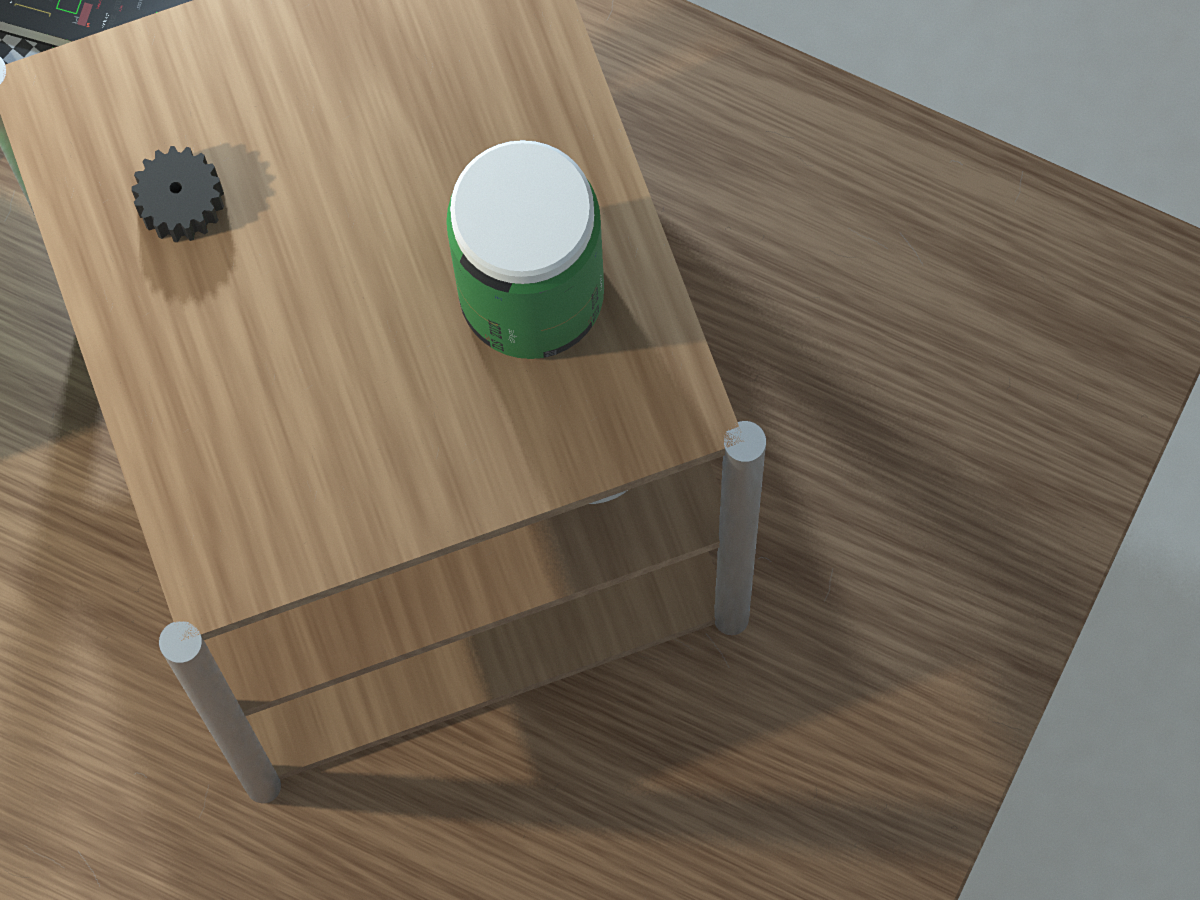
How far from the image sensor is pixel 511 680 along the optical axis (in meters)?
2.284

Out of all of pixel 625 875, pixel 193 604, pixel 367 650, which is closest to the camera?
pixel 193 604

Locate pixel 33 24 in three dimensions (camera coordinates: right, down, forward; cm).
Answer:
(-34.9, -26.2, 238.5)

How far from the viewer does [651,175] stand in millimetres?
2378

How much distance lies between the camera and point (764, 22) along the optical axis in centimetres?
330.2

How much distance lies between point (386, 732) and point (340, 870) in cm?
8.5

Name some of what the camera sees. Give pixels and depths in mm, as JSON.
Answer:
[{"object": "jar", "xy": [526, 249], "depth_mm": 1801}]

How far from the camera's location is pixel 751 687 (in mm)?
2294

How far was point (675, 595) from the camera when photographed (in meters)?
2.295

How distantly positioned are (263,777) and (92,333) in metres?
0.377

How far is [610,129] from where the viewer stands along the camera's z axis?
1.957 meters

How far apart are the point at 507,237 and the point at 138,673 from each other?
0.598 m

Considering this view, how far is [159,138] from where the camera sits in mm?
1960

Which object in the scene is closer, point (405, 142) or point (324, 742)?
point (405, 142)

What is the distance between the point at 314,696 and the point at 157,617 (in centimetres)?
11.0

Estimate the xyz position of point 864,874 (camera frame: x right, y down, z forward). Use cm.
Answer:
(15.5, 24.8, 226.5)

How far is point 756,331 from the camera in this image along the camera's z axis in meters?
2.351

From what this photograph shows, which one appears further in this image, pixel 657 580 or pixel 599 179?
pixel 657 580
